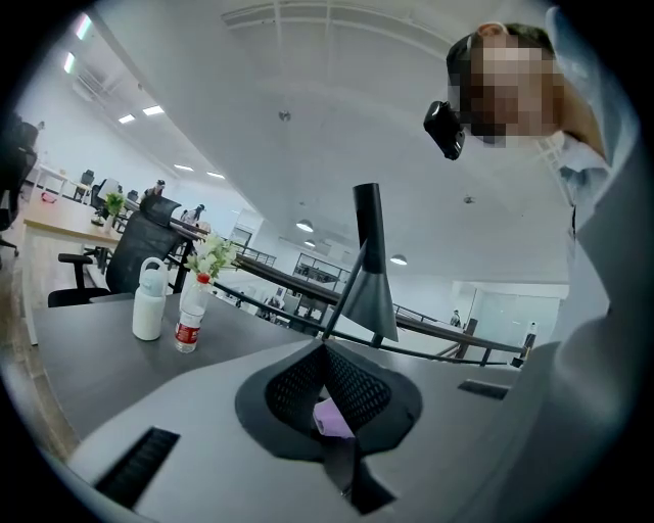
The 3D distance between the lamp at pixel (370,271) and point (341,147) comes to three hundred twenty-three centimetres.
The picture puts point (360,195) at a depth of twenty-three centimetres.
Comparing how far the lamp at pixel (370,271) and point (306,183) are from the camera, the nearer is the lamp at pixel (370,271).
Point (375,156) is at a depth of two hundred fifty-four centimetres.
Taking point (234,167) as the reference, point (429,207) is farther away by fifty-seven centimetres.
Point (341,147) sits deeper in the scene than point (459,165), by seventy-two centimetres.
